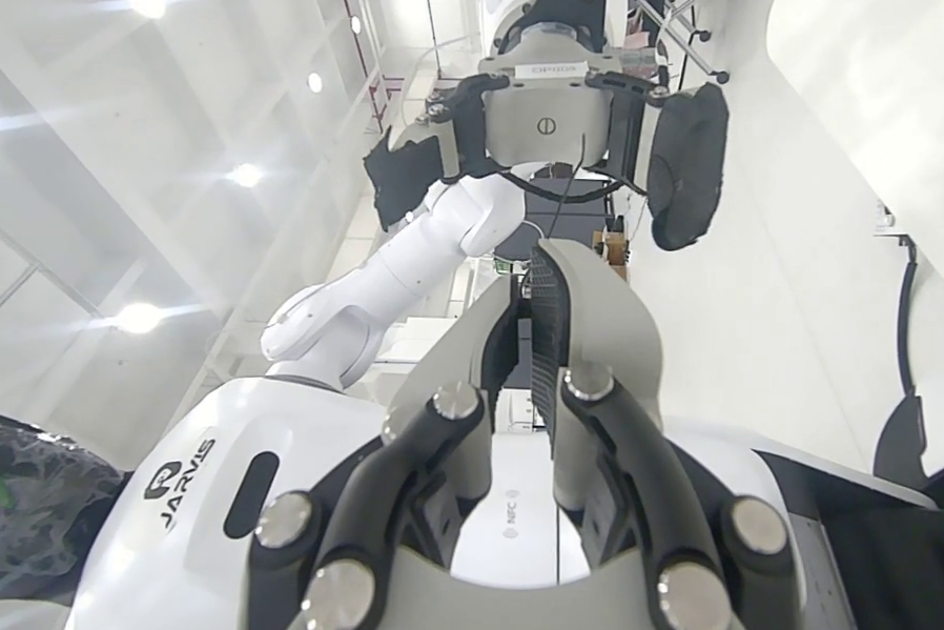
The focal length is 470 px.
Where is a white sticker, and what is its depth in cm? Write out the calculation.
Pixel: (560, 70)
Endpoints: (514, 73), (587, 69)
Apparent size = sqrt((587 - 514)**2 + (73 - 69)**2) = 73 px
Physical size ~ 3.5 cm
Depth = focal length * physical size / apparent size = 470 * 3.5 / 73 = 22.5 cm
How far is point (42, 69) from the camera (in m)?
3.233
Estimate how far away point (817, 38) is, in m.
0.477
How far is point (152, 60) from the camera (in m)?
3.899
